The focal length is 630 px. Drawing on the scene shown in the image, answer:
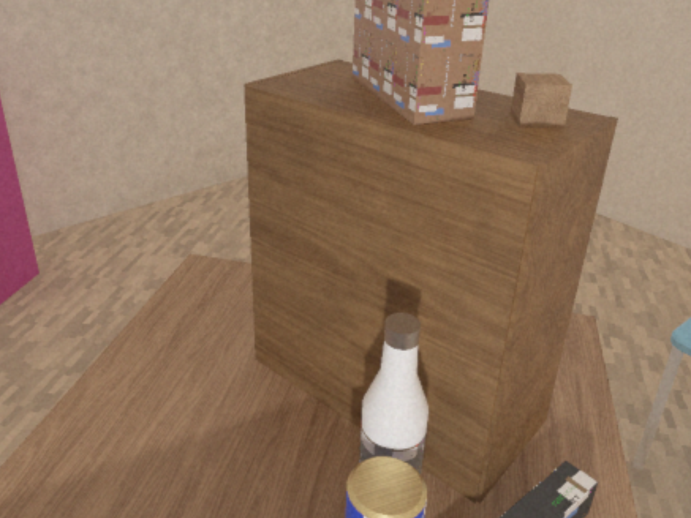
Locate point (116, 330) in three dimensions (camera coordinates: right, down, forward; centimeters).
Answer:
(-86.1, 26.9, 233.6)

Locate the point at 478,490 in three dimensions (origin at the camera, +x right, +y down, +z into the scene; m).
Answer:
(0.133, 0.234, 0.665)

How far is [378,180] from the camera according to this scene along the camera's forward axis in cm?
58.8

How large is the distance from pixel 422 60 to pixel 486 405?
322 millimetres

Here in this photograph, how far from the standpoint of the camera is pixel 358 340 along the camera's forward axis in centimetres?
69.5

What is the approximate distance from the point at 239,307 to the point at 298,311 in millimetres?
229

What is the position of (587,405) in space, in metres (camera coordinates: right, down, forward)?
(0.295, 0.177, 0.805)

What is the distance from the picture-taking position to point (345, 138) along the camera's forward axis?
1.948 feet

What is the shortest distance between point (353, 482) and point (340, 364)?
0.21m

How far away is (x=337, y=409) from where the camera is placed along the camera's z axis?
2.523 ft

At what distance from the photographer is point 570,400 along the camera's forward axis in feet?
2.66

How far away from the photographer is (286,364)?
80.3 centimetres

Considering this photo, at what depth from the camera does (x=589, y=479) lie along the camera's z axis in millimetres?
650

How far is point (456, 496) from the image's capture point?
67.9 cm

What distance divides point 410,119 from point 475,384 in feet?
0.84

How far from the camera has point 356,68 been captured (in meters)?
0.67
